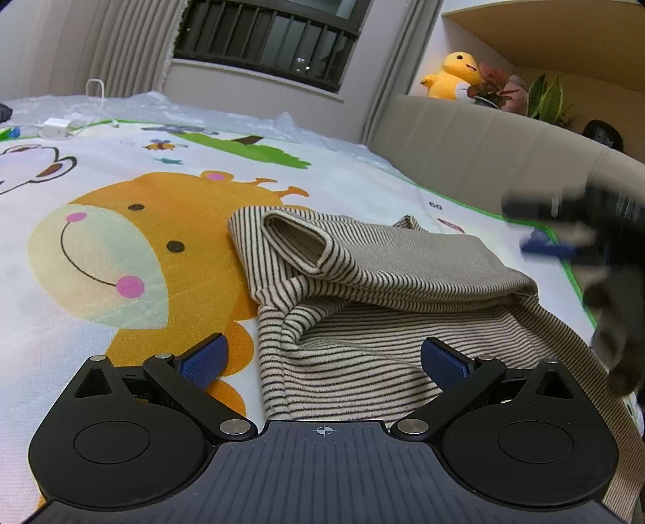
Is there a cartoon mat in view? Reply YES or NO.
Answer: YES
Where in the image do you see the striped sweater, and how far from the camera (in cm)?
Answer: <375, 290>, 15.9 centimetres
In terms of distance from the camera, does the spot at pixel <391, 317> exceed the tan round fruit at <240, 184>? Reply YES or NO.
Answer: I can't spot any tan round fruit.
closest to cam between the spot at pixel <381, 413> and the yellow plush duck at <454, 75>?
Answer: Of the spot at pixel <381, 413> and the yellow plush duck at <454, 75>, the one in front from the camera's view is the spot at pixel <381, 413>.
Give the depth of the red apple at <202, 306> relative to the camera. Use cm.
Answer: I can't find the red apple in this picture.
